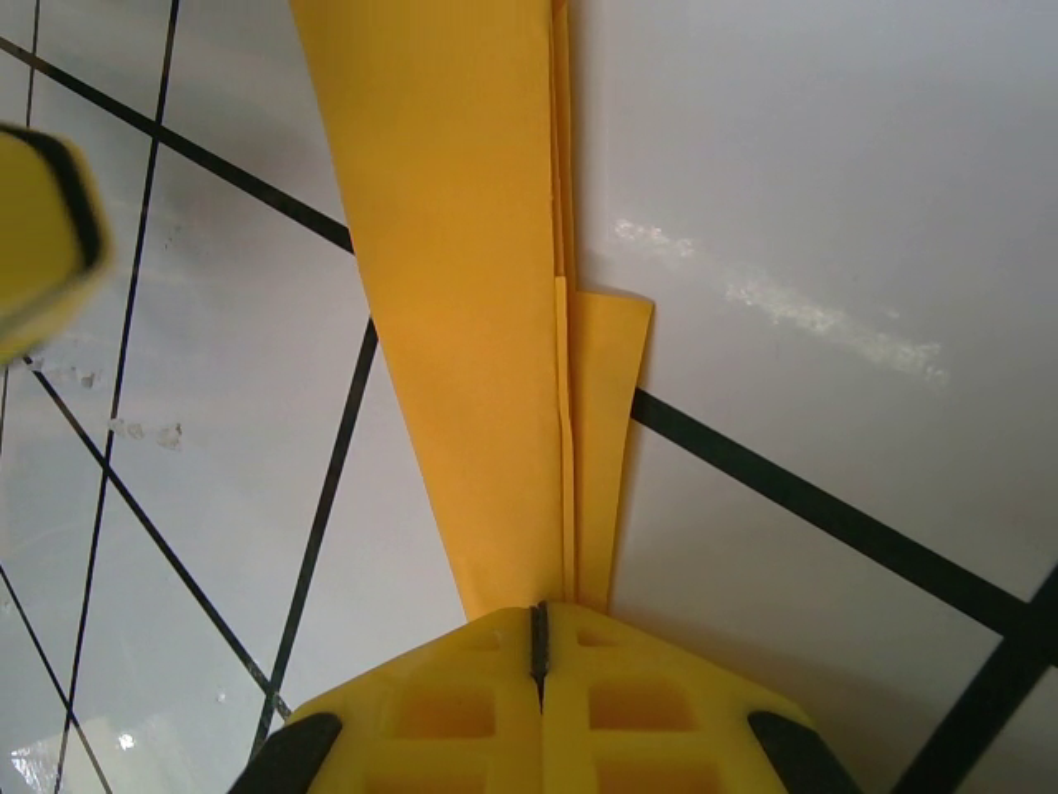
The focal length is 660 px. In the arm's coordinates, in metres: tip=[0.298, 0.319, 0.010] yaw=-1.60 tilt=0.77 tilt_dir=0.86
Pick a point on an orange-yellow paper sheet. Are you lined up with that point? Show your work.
Orange-yellow paper sheet: at (442, 98)
Where the gripper would land if it went straight down: (556, 637)
Offset right in the image ≈ -0.015 m
Offset up in the image ≈ 0.082 m
Image right, in the arm's axes = (cos(yaw), sin(yaw)) = (cos(-1.60), sin(-1.60)) = (-0.029, -1.000)
Image up, in the arm's axes = (-sin(yaw), cos(yaw)) = (1.000, -0.029)
Move = offset right * image right + offset up * image up = -0.015 * (-0.029, -1.000) + 0.082 * (1.000, -0.029) = (0.082, 0.013) m
Target = tip + move = (0.298, 0.319) + (0.082, 0.013) = (0.380, 0.332) m
Distance to move = sqrt(0.082^2 + 0.013^2) = 0.083 m
Lined up (within 0.02 m)? 0.083 >= 0.02, so no
